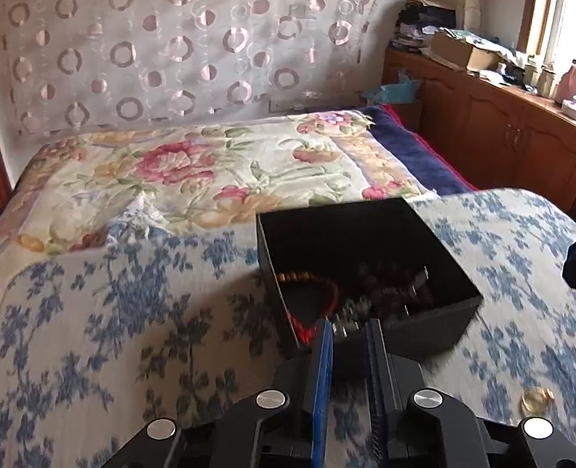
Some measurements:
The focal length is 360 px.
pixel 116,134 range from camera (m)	1.24
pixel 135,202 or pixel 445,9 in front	pixel 135,202
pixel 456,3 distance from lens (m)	1.70
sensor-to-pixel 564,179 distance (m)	1.07
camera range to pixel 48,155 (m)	1.08
